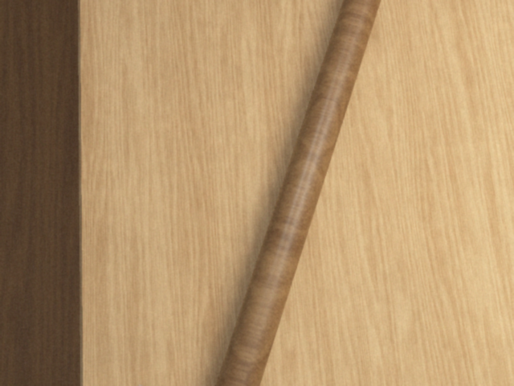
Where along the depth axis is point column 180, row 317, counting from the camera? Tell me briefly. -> About 56.3 centimetres.
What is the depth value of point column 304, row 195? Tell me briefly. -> Maybe 56.5 centimetres.
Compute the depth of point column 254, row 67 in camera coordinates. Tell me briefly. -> That's 62.5 centimetres.
